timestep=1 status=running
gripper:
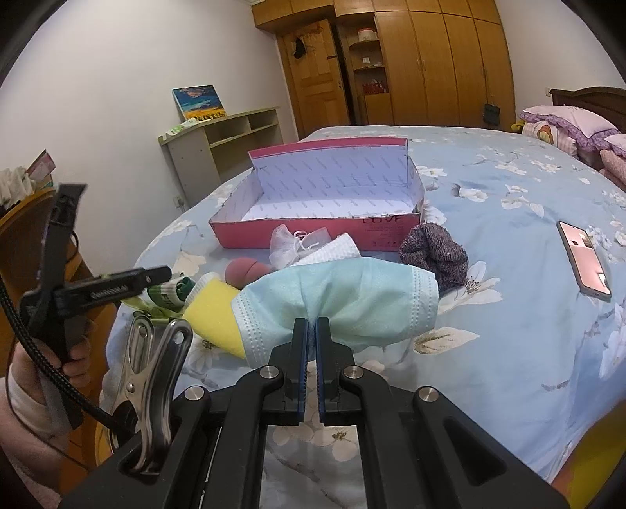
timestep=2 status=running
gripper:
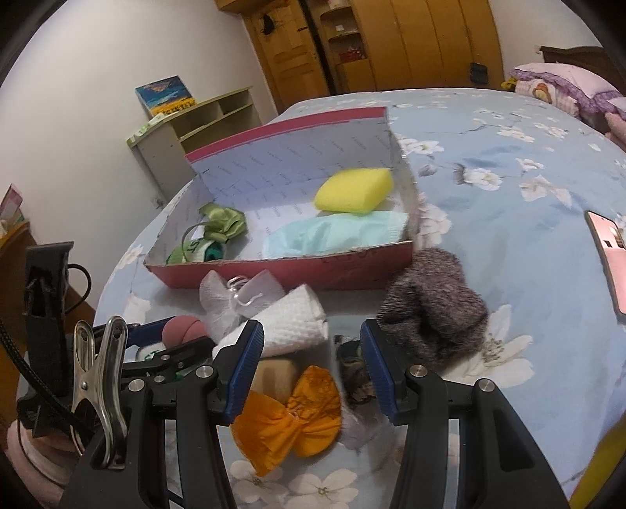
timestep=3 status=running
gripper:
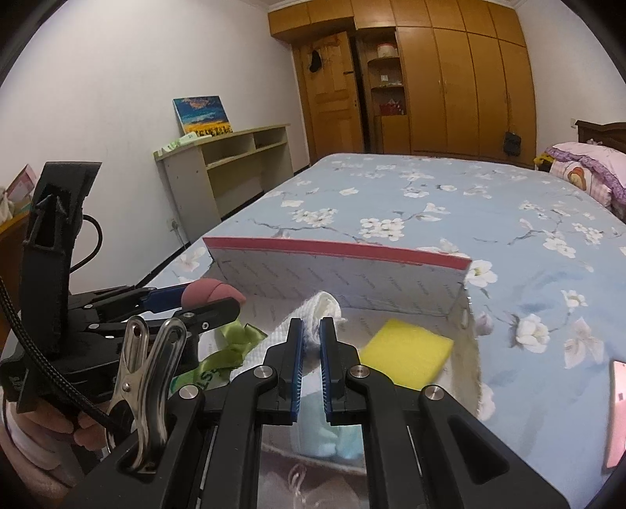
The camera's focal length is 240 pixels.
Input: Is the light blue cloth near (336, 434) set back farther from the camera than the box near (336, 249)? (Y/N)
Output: N
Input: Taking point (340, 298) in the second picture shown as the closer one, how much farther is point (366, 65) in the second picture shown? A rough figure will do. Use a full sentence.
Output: The range offset of point (366, 65) in the second picture shown beyond point (340, 298) in the second picture shown is 182 centimeters.
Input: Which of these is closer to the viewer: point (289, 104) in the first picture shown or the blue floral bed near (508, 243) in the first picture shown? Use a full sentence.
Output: Between point (289, 104) in the first picture shown and the blue floral bed near (508, 243) in the first picture shown, the one more in the foreground is the blue floral bed near (508, 243) in the first picture shown.
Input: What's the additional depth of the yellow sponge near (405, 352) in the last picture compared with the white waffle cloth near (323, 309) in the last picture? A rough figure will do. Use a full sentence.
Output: Relative to the white waffle cloth near (323, 309) in the last picture, the yellow sponge near (405, 352) in the last picture is further back by 4 centimeters.
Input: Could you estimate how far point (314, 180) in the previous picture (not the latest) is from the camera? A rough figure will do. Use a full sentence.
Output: The picture puts point (314, 180) in the previous picture (not the latest) at a depth of 31 centimeters.
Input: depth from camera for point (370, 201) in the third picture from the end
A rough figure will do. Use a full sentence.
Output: The camera sees point (370, 201) in the third picture from the end at a depth of 36 centimeters.
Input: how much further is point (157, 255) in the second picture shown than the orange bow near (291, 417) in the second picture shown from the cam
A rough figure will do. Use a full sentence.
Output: How much farther point (157, 255) in the second picture shown is than the orange bow near (291, 417) in the second picture shown from the camera: 14 centimeters.
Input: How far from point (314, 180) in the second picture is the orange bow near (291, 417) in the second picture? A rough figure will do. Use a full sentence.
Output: Measured point to point, the orange bow near (291, 417) in the second picture and point (314, 180) in the second picture are 28 centimeters apart.
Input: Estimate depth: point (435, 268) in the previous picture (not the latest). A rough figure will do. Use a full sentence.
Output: The distance between the lens and point (435, 268) in the previous picture (not the latest) is 14 centimeters.
